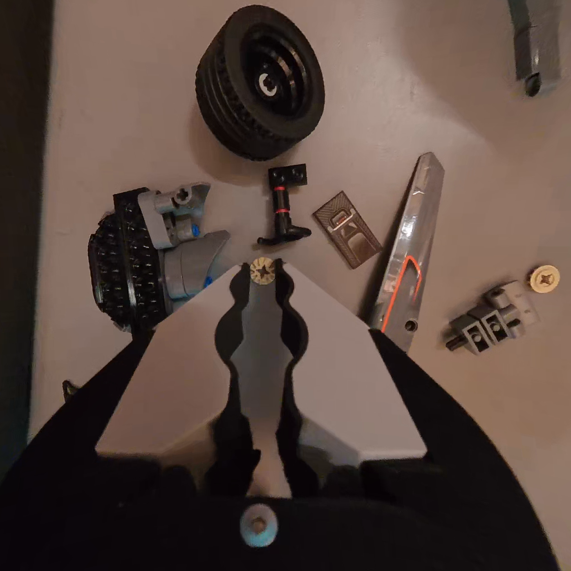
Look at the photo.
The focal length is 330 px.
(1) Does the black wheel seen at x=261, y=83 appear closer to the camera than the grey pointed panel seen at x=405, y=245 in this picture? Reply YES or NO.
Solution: YES
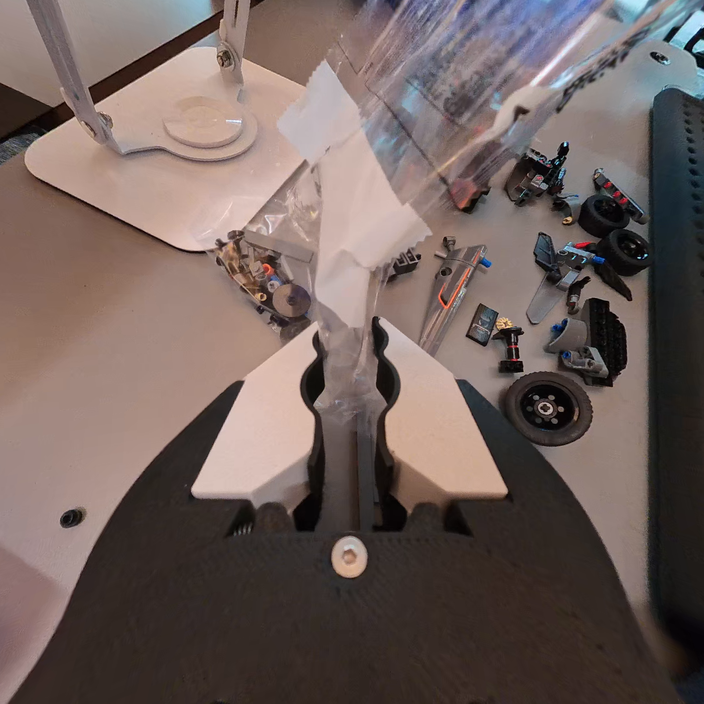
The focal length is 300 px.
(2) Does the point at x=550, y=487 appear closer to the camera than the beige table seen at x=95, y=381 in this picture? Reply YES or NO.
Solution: YES
